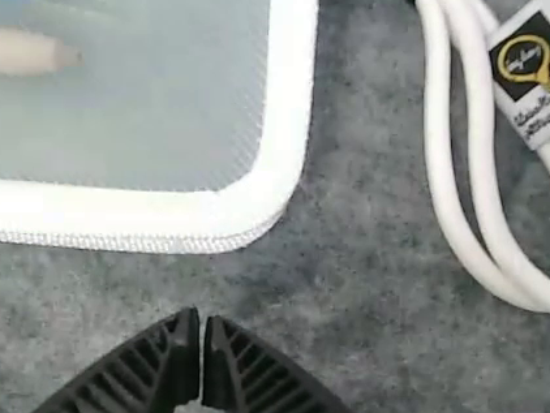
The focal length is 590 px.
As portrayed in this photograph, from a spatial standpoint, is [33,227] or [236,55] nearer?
[33,227]

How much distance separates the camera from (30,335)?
0.469ft

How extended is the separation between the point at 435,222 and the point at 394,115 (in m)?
0.029

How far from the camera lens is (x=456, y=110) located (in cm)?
15.4

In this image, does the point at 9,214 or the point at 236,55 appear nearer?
the point at 9,214

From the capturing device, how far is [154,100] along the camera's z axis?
15.6 cm

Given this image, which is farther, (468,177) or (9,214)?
(468,177)

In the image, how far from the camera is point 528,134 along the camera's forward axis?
0.145 meters

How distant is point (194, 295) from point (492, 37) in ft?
0.313

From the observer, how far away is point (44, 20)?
0.161 metres

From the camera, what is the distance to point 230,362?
4.25 inches

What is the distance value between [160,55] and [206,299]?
6.7cm

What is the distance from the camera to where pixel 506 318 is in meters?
0.142

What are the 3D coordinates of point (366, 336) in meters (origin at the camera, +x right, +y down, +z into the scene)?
(0.022, 0.031, 0.142)

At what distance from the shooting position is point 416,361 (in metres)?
0.140

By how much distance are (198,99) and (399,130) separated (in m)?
0.053

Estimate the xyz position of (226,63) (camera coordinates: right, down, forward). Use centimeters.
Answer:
(-1.3, -3.8, 15.8)

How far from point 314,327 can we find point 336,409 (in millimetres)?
46

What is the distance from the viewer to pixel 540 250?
145 millimetres

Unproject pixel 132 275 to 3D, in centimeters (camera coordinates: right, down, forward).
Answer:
(-3.6, 1.7, 14.6)

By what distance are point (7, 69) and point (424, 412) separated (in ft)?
0.453
